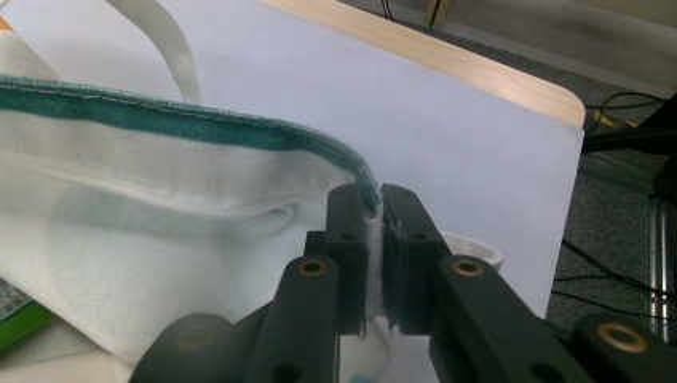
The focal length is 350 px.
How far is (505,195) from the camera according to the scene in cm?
22.4

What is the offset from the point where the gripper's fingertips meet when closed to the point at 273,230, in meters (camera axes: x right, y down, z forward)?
(-0.040, 0.013, 0.058)

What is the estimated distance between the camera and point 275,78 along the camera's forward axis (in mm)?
263

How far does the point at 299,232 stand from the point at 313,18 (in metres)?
0.242

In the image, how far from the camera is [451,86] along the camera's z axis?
0.895 feet

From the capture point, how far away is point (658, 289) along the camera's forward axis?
0.923 meters

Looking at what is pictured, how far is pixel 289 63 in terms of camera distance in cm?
27.4

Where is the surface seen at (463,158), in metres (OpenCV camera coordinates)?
(0.086, -0.022, 0.238)

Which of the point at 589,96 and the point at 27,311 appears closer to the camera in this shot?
the point at 27,311

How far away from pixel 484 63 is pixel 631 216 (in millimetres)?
1049

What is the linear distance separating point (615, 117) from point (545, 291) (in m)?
1.379

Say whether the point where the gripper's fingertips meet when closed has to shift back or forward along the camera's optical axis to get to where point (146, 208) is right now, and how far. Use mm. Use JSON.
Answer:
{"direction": "forward", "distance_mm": 45}

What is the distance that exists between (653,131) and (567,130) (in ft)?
3.258

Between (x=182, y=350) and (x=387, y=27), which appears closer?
(x=182, y=350)

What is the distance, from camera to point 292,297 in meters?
0.061

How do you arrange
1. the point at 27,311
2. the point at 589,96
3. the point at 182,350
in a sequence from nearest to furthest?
1. the point at 182,350
2. the point at 27,311
3. the point at 589,96

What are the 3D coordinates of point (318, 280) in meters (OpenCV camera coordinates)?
(-0.004, 0.017, 0.066)

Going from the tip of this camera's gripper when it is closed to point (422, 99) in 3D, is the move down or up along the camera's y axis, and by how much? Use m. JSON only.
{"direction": "up", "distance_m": 0.076}

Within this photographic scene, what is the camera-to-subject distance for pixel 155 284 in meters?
0.144

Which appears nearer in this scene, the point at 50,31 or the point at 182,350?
the point at 182,350

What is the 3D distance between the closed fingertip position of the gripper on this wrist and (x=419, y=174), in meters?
0.126

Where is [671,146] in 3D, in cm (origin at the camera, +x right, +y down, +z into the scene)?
(92.4, -12.5, 95.7)

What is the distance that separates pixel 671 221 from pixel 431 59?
117.2 cm

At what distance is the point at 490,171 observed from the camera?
23.3cm

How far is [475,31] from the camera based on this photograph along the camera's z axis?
4.664 feet

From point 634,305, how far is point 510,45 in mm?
1011

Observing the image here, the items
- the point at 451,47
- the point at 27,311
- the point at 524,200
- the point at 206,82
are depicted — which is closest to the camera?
the point at 27,311
